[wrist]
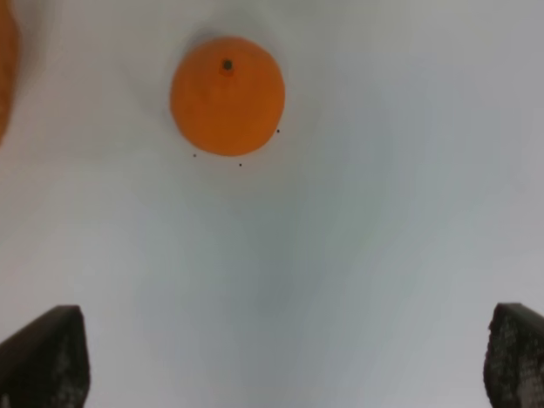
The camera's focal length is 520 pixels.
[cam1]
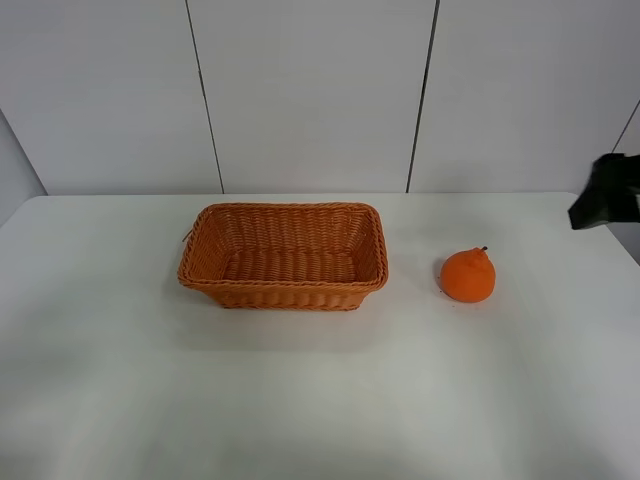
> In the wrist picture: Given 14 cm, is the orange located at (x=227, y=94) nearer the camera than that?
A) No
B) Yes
A
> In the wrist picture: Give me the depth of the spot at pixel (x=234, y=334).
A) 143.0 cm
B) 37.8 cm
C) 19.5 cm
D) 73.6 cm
B
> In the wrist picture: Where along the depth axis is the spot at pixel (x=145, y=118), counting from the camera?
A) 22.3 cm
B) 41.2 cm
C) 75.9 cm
B
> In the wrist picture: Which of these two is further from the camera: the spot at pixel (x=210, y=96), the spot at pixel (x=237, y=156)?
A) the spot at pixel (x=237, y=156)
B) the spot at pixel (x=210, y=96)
A
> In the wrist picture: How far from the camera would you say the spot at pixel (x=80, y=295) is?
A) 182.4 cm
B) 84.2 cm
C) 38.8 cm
C
